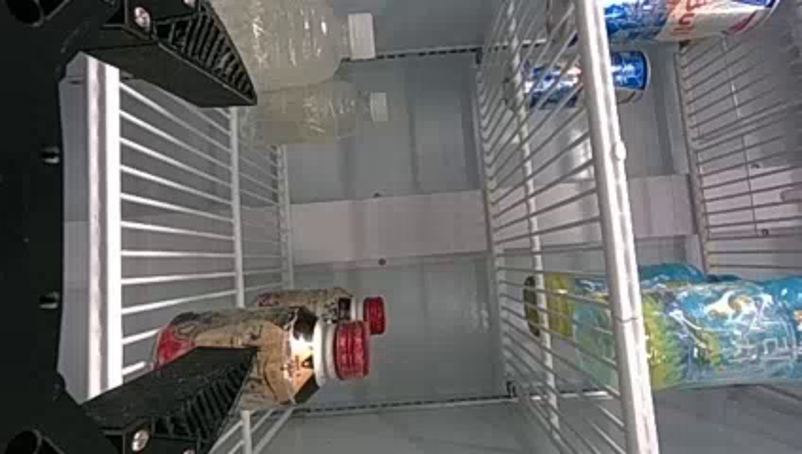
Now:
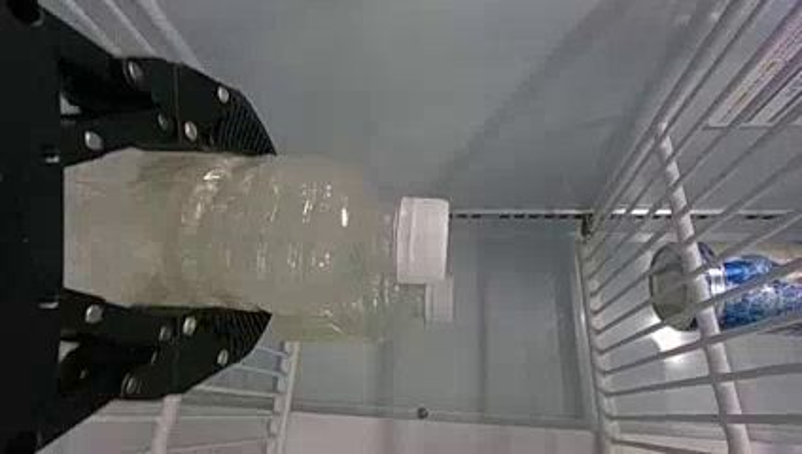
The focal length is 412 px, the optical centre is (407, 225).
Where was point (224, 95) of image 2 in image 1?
out of view
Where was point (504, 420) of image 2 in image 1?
[429, 192]
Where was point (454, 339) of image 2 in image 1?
[394, 146]
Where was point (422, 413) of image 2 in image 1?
[377, 195]
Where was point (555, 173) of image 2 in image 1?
[451, 17]
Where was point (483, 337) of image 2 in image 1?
[413, 143]
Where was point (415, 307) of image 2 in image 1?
[365, 114]
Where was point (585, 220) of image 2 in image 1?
[477, 52]
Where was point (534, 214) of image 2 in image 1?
[442, 51]
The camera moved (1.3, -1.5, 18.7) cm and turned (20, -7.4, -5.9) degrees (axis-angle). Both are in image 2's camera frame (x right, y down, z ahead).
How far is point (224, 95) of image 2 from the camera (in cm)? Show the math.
Match in image 1: out of view, so can't triangulate
Depth ≈ 14.7 cm
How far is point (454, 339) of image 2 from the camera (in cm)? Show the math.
Match in image 1: (394, 146)
Lens distortion: small
Corrected for the turn = (394, 146) rotated by (-20, 7.4, 5.9) degrees = (448, 293)
Shift in y = 293 - 339 = -46 px
Pixels from centre = 293 - 225 = 68 px
Depth = (focal length * move down - pixels from centre * move ahead) / shift = (412 * (-1.5) - 68 * 18.7) / (-46) = (-618 - 1271.6) / (-46) = -1889.6 / (-46) = 41.1 cm
